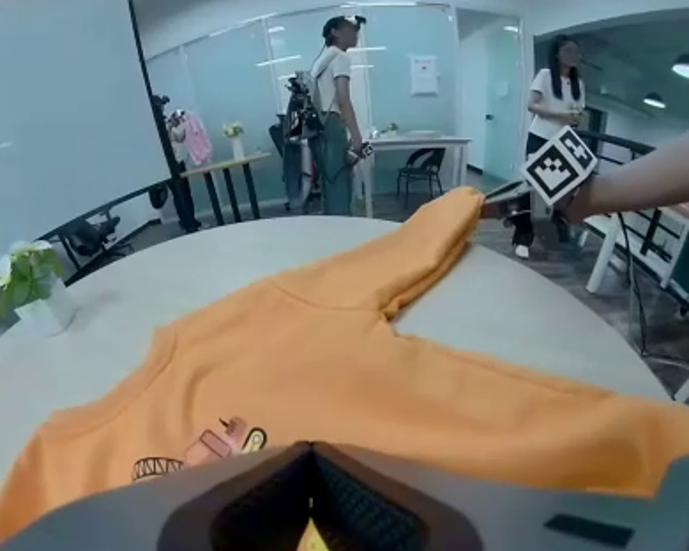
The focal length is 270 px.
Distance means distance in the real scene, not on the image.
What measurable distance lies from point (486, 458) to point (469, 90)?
4759mm

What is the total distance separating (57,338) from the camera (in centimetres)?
25.7

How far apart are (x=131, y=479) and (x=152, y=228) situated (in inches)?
180.44

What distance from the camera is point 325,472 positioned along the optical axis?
0.082 metres

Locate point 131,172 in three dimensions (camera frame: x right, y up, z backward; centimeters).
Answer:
(-79.7, 43.1, -82.0)

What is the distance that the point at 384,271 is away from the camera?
290 millimetres

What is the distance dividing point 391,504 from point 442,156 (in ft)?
10.446

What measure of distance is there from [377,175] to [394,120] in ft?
2.361

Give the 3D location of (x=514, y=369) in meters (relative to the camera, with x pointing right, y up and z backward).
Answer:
(0.124, -0.064, -0.171)

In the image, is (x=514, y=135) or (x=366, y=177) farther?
(x=514, y=135)

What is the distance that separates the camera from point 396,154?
3.252 m

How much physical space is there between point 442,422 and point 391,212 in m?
2.915

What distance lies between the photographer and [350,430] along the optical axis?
139mm

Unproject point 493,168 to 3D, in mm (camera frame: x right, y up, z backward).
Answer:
(2335, 1695, -3926)

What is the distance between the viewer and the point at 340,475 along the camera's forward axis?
76mm

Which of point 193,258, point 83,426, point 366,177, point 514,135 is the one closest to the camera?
point 83,426

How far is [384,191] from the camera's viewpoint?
348.6 cm

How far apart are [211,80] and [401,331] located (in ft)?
13.052

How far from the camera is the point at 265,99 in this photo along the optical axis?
117.58 inches

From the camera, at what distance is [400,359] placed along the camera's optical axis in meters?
0.183

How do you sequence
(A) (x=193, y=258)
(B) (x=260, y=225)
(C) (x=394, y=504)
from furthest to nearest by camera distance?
(B) (x=260, y=225) > (A) (x=193, y=258) > (C) (x=394, y=504)

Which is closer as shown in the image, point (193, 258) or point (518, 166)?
point (193, 258)

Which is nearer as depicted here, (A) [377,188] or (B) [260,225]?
(B) [260,225]
